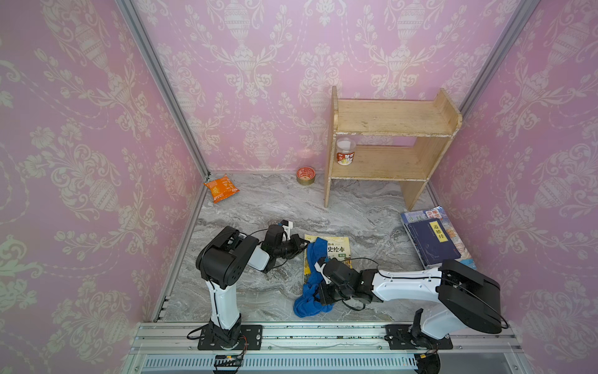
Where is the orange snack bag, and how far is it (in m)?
(221, 188), 1.115 m
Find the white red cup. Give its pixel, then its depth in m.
(345, 146), 0.949 m
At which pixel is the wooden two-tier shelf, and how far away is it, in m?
(440, 118), 0.810 m
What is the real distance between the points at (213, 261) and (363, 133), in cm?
58.4
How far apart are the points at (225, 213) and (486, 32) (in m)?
1.193
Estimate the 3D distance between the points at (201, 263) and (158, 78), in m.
0.756
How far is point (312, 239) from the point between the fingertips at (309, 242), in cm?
2.0
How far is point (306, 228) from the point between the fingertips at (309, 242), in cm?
7.4
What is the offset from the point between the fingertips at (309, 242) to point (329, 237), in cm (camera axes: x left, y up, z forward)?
-8.9, 1.9, 2.7
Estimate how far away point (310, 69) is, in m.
0.872
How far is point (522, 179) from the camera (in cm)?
73.8
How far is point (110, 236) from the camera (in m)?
0.666
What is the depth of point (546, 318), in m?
0.654
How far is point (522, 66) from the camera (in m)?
0.743
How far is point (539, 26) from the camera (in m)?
0.689
